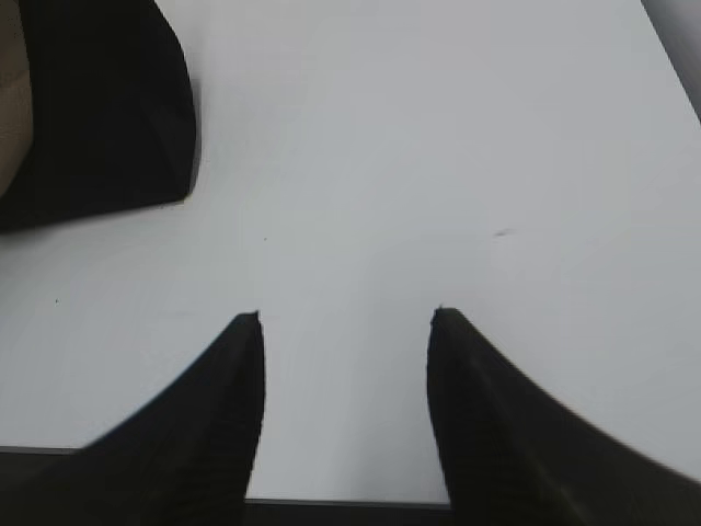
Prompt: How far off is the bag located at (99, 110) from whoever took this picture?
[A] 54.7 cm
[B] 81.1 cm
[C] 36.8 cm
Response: C

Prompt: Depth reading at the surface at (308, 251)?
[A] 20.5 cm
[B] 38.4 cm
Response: B

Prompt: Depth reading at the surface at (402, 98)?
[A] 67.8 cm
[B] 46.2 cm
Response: B

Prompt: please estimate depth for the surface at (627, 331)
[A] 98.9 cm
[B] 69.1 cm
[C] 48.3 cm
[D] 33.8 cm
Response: D

